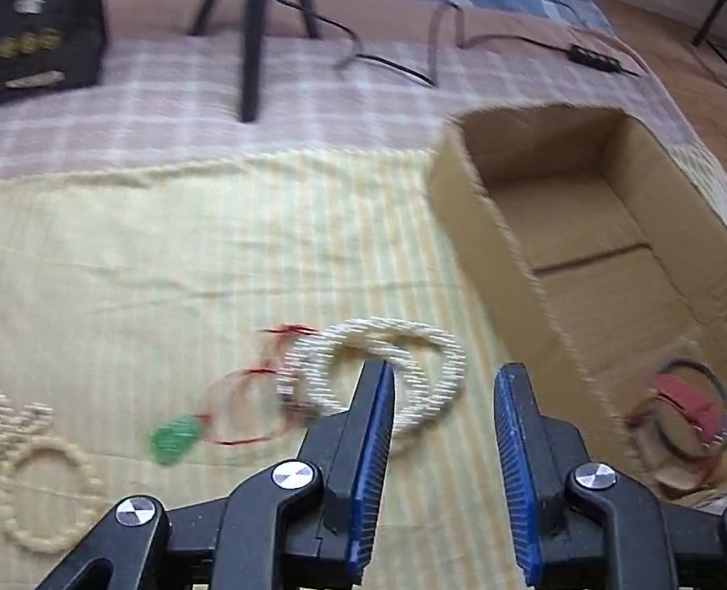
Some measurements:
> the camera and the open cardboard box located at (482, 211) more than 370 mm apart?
No
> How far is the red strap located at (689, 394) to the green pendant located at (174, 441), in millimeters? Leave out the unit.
299
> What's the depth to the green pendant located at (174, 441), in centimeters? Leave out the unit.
23.2
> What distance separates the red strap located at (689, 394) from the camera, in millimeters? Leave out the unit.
281
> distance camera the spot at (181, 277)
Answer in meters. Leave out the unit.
0.279
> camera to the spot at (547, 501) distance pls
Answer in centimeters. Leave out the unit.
7.3
